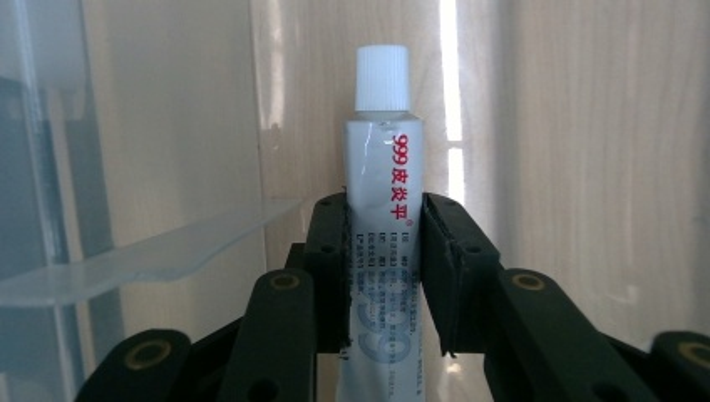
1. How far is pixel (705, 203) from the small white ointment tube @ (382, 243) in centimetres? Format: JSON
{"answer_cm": 12.9}
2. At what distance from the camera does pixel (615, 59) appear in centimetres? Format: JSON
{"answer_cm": 12.8}
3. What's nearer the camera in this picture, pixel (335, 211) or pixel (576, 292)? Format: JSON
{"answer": "pixel (335, 211)"}
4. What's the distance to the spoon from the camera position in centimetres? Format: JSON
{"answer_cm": null}
